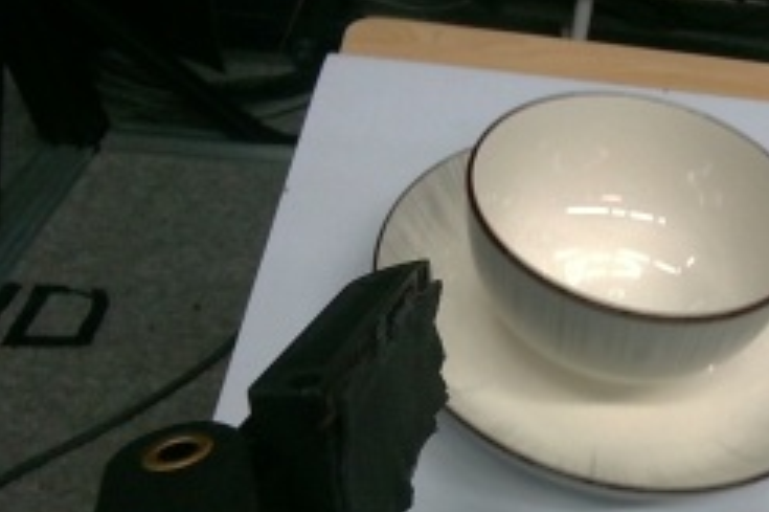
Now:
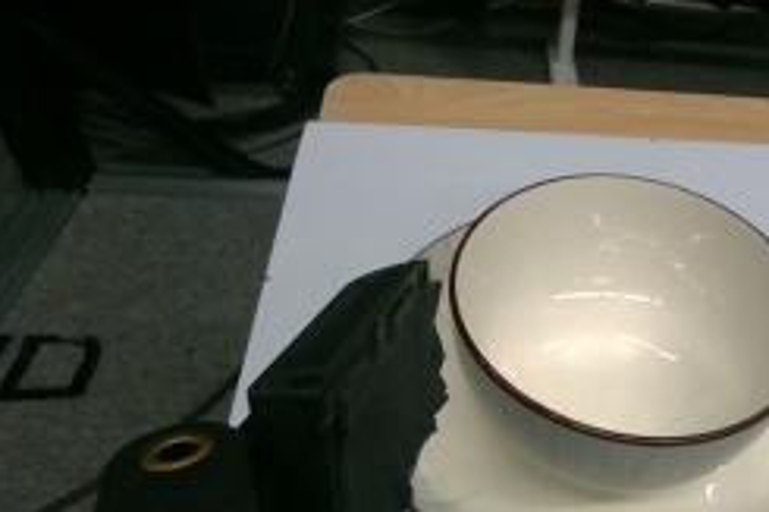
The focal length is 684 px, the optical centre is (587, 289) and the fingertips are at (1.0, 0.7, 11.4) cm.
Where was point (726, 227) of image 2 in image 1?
[734, 149]
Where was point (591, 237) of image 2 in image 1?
[603, 155]
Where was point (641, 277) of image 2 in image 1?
[650, 197]
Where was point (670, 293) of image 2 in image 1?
[676, 213]
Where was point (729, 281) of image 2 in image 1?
[734, 203]
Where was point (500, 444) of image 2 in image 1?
[509, 334]
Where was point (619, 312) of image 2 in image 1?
[627, 228]
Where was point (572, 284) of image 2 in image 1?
[584, 199]
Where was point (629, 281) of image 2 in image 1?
[638, 199]
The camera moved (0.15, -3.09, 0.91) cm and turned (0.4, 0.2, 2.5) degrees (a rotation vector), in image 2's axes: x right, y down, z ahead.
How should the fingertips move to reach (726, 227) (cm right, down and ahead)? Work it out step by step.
In image 1: (734, 149)
Lens distortion: small
With the camera's turn undone = (734, 149) rotated by (-0.4, -0.2, -2.5) degrees = (725, 148)
Parallax in y = 148 - 227 = -79 px
Pixels from centre = 148 - 289 = -141 px
Depth = (focal length · move down - pixels from centre · move ahead) / parallax = (684 · (-3.09) - (-141) · 0.91) / (-79) = (-2113.56 - (-128.31)) / (-79) = -1985.25 / (-79) = 25.1 cm
Right of the camera = (x - centre x) · depth / focal length = (726 - 587) · 25.1 / 684 = 5.1 cm
Down from the camera = (y - centre y) · depth / focal length = (227 - 289) · 25.1 / 684 = -2.3 cm
Offset = (right, down, depth) - fingertips = (5.1, -2.3, 25.1) - (1.0, 0.7, 11.4) = (4.1, -3.0, 13.7) cm
Between the fingers? no
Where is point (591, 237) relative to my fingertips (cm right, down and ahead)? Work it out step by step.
In image 1: (603, 155)
Lens distortion: small
With the camera's turn undone = (603, 155) rotated by (-0.4, -0.2, -2.5) degrees = (595, 159)
Parallax in y = 159 - 237 = -78 px
Pixels from centre = 159 - 289 = -130 px
Depth = (focal length · move down - pixels from centre · move ahead) / parallax = (684 · (-3.09) - (-130) · 0.91) / (-78) = (-2113.56 - (-118.3)) / (-78) = -1995.26 / (-78) = 25.6 cm
Right of the camera = (x - centre x) · depth / focal length = (591 - 587) · 25.6 / 684 = 0.1 cm
Down from the camera = (y - centre y) · depth / focal length = (237 - 289) · 25.6 / 684 = -1.9 cm
Offset = (right, down, depth) - fingertips = (0.1, -1.9, 25.6) - (1.0, 0.7, 11.4) = (-0.9, -2.6, 14.2) cm
Between the fingers? no
